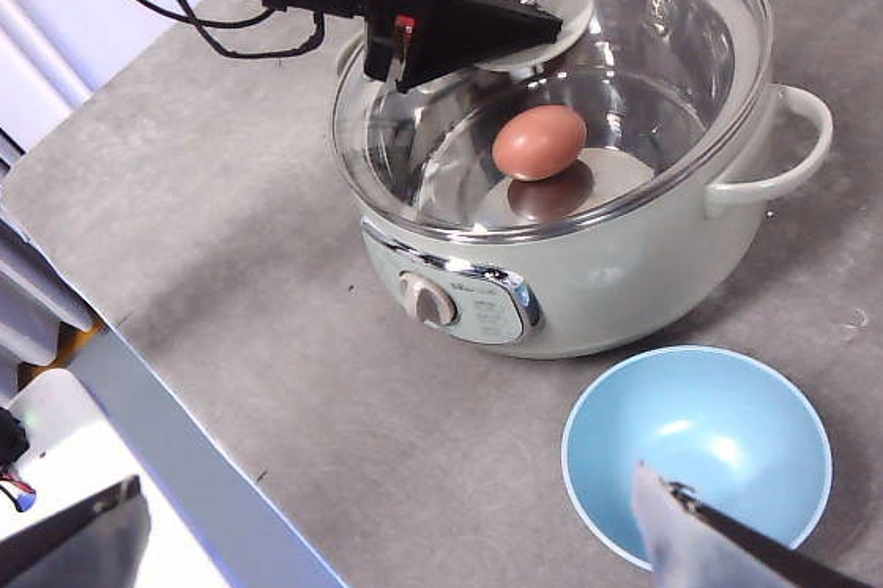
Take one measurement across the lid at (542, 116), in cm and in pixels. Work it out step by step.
Actual span ~ 22.0 cm
Endpoints: (347, 179), (770, 45)
Span in the image = sqrt((770 - 347)**2 + (179 - 45)**2) = 444 px
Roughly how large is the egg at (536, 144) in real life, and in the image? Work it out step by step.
Actual span ~ 5.5 cm
Endpoints: (496, 165), (582, 122)
Span in the image = sqrt((582 - 496)**2 + (165 - 122)**2) = 96 px
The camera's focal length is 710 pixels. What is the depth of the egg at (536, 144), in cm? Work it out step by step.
Distance = focal length * actual span / span in the image = 710 * 5.5 / 96 = 40.7 cm
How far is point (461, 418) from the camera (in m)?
0.46
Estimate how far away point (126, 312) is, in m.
0.61
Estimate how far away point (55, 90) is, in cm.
145.4
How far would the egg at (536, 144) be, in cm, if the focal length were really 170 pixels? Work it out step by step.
Distance = focal length * actual span / span in the image = 170 * 5.5 / 96 = 9.7 cm
